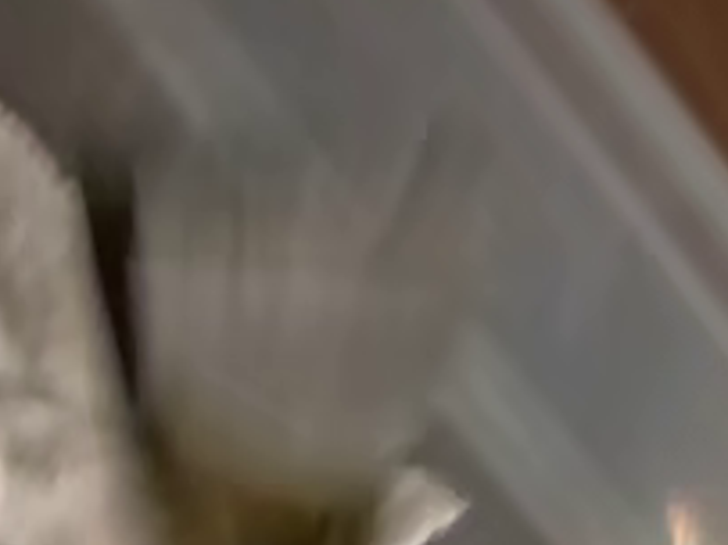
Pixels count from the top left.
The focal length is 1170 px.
Compute the depth difference, point column 668, row 320 minus point column 66, row 442. In m, please. Format: JSON -> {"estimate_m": 0.117}
Along the viewing direction, how far away is point column 396, row 127 (m)? Format: JSON -> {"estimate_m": 0.281}
For this image, determine the depth of point column 166, row 87. In m, please. Format: JSON -> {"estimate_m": 0.260}
Is point column 34, row 8 nearer to the point the photo was taken from than point column 629, row 435? Format: JSON -> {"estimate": true}
distance point column 582, row 489 and point column 396, row 127
In m, please. Format: JSON -> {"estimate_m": 0.098}
